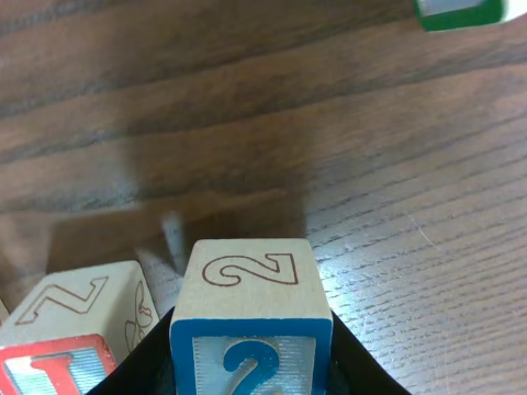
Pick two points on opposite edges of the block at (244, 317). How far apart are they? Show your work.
Real size: about 3.0 cm
Opposite edges: (172, 317), (331, 317)
Apparent size = 331 - 172 = 159 px
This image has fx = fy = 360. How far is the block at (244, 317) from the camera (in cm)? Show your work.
Depth = focal length * real size / apparent size = 360 * 3.0 / 159 = 6.8 cm
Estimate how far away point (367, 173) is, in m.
0.098
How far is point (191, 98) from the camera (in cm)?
8.9
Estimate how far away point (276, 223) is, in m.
0.102
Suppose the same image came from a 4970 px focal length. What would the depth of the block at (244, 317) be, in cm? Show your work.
Depth = focal length * real size / apparent size = 4970 * 3.0 / 159 = 93.8 cm
